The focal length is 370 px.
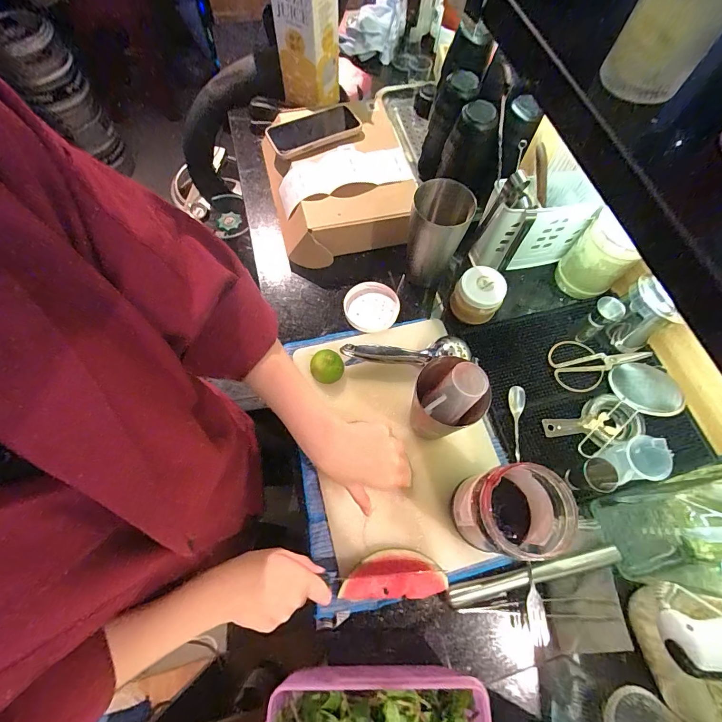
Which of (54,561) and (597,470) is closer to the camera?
(54,561)

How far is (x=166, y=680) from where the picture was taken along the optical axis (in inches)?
38.60

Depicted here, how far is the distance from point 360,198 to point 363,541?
1.710 ft

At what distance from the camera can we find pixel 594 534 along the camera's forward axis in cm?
48.3

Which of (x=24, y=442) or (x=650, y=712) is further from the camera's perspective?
(x=650, y=712)

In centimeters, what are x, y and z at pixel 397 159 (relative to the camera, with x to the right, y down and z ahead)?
(6.4, -35.6, 65.6)

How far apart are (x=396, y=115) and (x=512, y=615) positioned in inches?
35.46

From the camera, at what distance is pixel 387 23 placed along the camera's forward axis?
908 millimetres

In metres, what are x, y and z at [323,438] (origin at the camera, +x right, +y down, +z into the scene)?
(-0.037, 0.078, 0.370)

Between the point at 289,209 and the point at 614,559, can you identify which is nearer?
the point at 614,559

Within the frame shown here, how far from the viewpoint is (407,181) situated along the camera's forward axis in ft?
2.12

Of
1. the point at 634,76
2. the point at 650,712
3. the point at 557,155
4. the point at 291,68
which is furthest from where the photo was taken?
the point at 291,68

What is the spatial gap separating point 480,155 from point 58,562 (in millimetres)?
701

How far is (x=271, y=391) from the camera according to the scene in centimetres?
37.1

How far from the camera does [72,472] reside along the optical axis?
20.1cm

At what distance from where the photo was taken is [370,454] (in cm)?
38.1

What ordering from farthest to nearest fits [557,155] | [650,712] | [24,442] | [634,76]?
[557,155] > [650,712] > [634,76] > [24,442]

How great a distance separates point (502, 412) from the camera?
0.56m

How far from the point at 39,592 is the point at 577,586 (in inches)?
21.12

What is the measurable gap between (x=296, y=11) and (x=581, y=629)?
105.3cm

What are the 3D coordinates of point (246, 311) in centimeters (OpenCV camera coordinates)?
(-11.5, -5.0, 37.2)

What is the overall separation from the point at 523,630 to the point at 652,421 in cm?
38.6

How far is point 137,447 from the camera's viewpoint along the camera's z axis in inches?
9.83
